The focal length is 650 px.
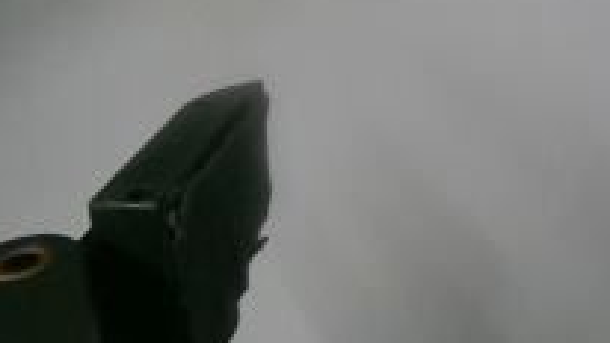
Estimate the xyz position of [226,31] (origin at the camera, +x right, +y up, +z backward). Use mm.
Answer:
(-31, 57, -265)

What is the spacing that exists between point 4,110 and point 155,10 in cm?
7.0

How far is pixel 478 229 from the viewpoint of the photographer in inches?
7.47

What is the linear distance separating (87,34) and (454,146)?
0.170 metres

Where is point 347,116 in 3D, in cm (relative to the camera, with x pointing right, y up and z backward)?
(1.6, 1.9, -22.5)

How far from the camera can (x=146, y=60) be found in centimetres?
26.9

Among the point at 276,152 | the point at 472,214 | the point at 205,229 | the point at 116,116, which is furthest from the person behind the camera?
the point at 116,116

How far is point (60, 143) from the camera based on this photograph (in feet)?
0.842

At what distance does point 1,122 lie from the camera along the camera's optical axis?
10.69 inches

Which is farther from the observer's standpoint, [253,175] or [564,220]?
[564,220]

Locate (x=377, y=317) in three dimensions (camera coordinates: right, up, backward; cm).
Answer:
(2.1, -4.1, -18.6)

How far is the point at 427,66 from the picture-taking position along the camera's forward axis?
0.744ft

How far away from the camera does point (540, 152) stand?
0.196 meters

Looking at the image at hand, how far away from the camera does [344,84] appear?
0.764 feet

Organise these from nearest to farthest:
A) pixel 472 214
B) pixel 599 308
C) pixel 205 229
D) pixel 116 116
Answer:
pixel 205 229 → pixel 599 308 → pixel 472 214 → pixel 116 116

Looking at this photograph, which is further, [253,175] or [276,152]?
[276,152]

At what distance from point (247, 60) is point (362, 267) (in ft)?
0.329

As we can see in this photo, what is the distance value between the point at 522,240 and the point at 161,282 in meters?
0.135

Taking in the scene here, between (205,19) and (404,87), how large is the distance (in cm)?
9.5

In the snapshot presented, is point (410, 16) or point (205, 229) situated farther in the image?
point (410, 16)

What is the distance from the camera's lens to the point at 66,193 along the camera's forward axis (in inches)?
9.55

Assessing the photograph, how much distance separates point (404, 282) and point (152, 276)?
0.125 meters

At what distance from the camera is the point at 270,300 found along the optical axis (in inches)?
7.81
